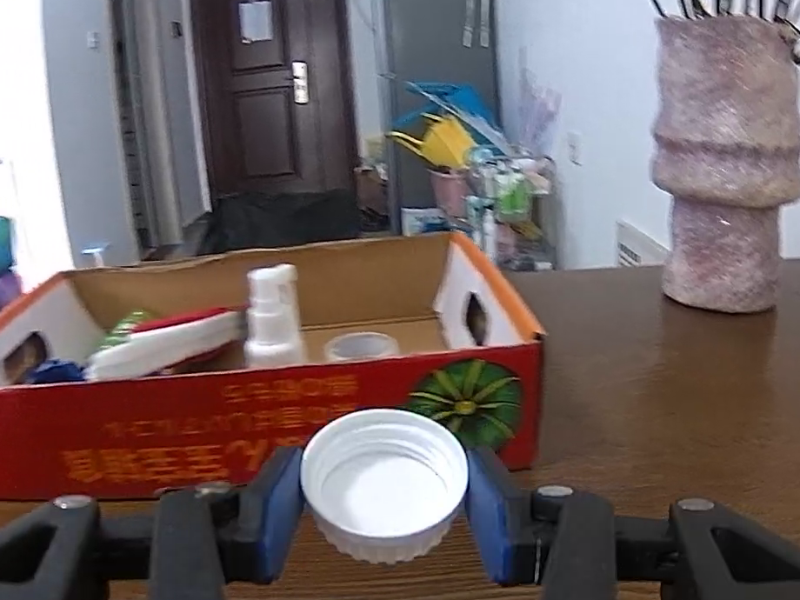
The real width of the white bottle cap at 383,482 is roughly 0.032 meters.
Of the pair the white bottle cap at 383,482 and the purple vase at 727,169, the one farther out is the purple vase.
The distance from the white bottle cap at 383,482 to the white spray bottle at 272,314 is 0.209 meters.
